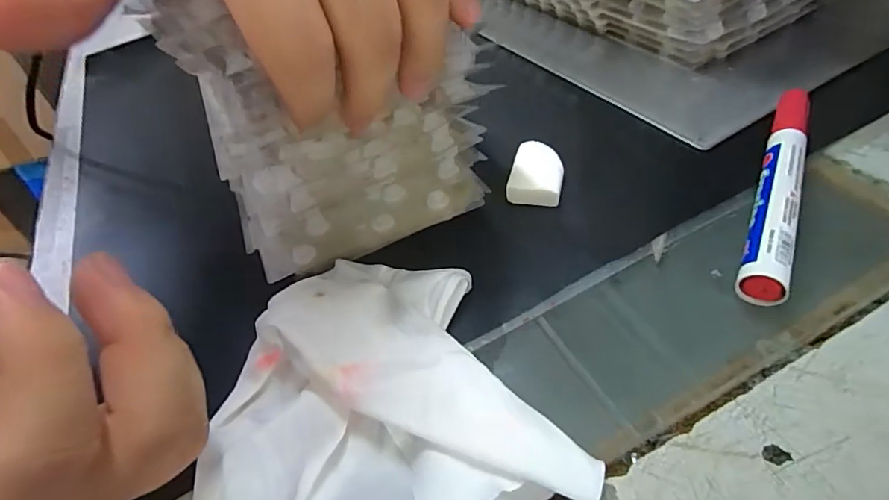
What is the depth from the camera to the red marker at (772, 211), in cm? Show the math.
Opposite edges: (793, 88), (758, 305)
Real size across the line of sight ~ 9.8 cm
Apparent size = sqrt((793 - 758)**2 + (305 - 88)**2) = 220 px
Focal length ~ 490 px
Distance = focal length * real size / apparent size = 490 * 9.8 / 220 = 21.8 cm
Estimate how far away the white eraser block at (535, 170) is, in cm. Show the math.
Opposite edges: (535, 140), (535, 206)
Real size across the line of sight ~ 3.3 cm
Apparent size = 206 - 140 = 66 px
Distance = focal length * real size / apparent size = 490 * 3.3 / 66 = 24.5 cm
